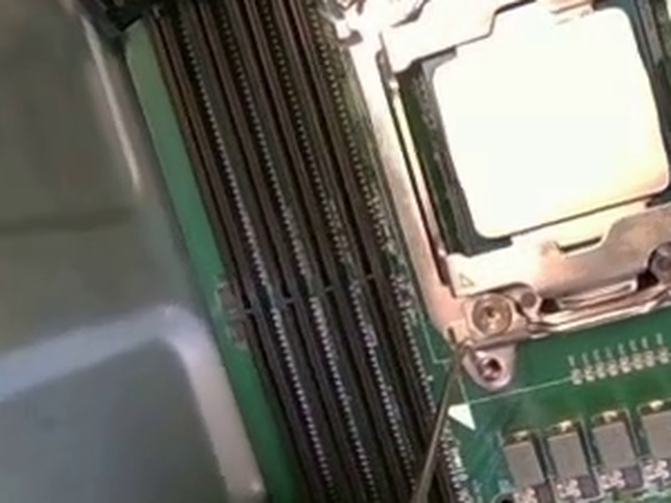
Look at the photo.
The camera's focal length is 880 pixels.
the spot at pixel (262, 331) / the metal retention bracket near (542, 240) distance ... 7 centimeters
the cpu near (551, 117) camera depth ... 18 centimeters
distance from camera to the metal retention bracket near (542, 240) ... 18 centimeters
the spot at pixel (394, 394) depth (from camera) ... 20 centimeters
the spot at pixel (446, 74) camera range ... 18 centimeters
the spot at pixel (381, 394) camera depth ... 20 centimeters
